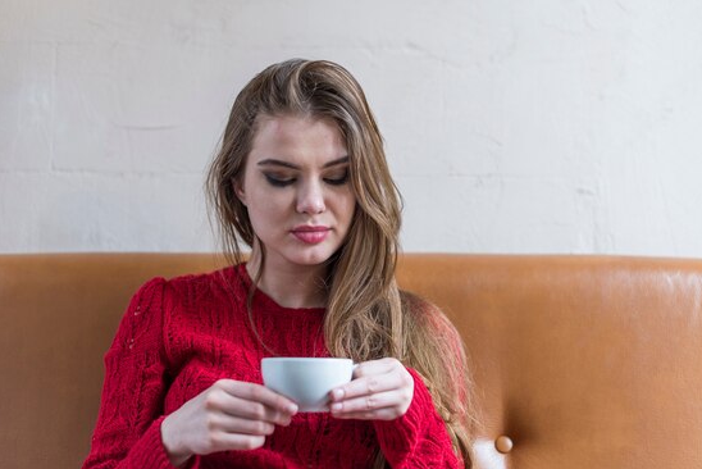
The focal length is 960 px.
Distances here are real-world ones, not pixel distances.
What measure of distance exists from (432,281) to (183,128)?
0.56 meters

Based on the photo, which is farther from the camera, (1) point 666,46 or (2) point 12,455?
(1) point 666,46

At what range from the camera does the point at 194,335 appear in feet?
4.70

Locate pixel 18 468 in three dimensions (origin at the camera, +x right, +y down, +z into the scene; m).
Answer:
(-0.50, 0.35, 1.45)

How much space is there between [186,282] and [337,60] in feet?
1.71

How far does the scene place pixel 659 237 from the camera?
1.75m

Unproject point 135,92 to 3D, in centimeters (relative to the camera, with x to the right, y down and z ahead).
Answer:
(-39, -26, 176)

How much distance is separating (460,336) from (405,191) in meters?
0.35

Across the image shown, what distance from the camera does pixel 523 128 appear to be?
5.75ft

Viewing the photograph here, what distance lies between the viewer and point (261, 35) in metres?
1.76

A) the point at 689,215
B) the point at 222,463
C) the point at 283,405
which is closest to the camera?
the point at 283,405

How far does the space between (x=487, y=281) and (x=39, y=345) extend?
71 centimetres

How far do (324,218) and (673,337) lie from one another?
57 cm

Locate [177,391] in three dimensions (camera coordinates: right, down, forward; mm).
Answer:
(-253, 228, 1396)

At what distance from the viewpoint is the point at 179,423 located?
3.94 ft

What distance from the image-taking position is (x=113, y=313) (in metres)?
1.53

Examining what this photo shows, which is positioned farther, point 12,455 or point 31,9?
point 31,9

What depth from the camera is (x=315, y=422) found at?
1365 millimetres

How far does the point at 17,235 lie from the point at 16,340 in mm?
311

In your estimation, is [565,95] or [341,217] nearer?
[341,217]

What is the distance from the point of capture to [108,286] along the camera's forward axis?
1533 mm

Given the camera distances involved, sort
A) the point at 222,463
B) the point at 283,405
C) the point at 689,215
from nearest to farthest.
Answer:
the point at 283,405
the point at 222,463
the point at 689,215

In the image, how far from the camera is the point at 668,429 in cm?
143
